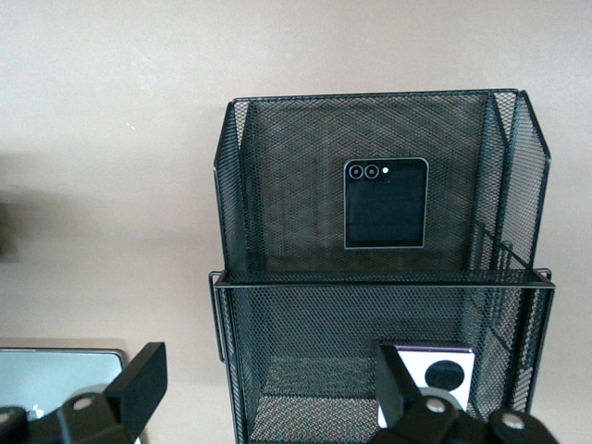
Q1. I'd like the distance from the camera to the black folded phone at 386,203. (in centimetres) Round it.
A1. Approximately 31cm

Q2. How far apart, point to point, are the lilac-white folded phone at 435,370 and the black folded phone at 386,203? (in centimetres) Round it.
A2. Approximately 14cm

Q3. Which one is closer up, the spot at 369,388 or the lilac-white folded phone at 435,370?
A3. The lilac-white folded phone at 435,370

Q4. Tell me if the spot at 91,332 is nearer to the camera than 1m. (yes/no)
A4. Yes

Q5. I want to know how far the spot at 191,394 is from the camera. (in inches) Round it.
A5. Approximately 20in

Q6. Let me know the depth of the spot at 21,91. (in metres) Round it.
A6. Approximately 0.39m

